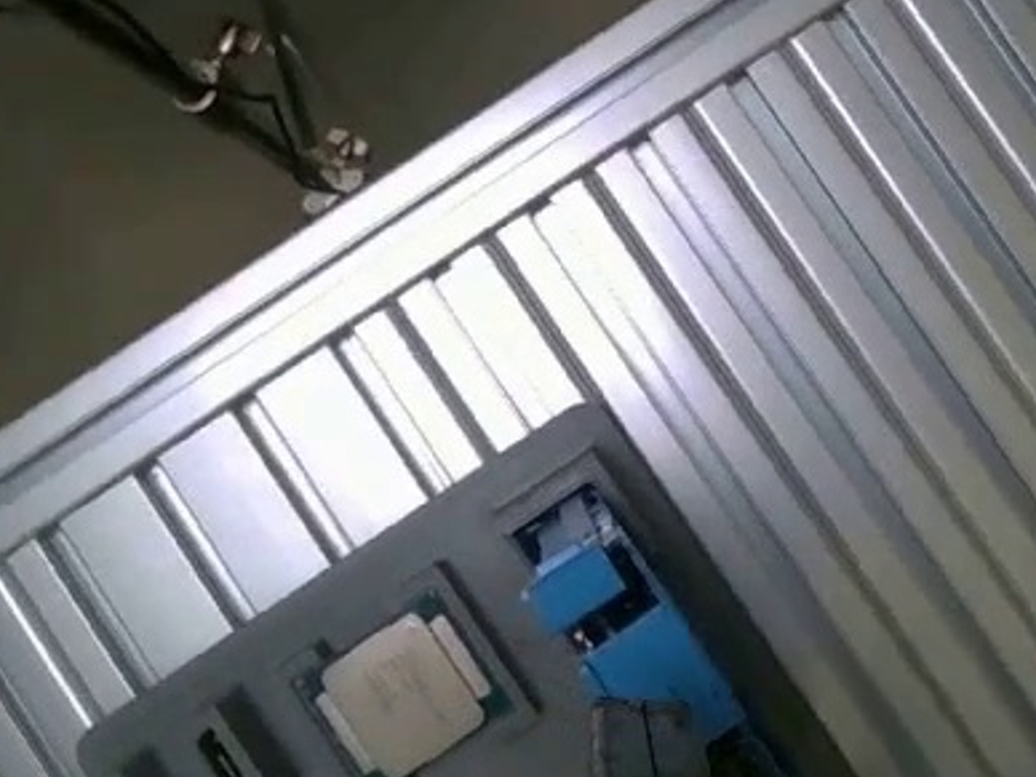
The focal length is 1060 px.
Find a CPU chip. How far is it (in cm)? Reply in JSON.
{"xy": [404, 692], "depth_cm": 32.4}
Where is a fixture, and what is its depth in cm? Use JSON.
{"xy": [158, 772], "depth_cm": 33.1}
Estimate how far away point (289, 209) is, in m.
1.193
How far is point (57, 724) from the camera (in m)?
0.347
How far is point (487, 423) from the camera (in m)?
0.351
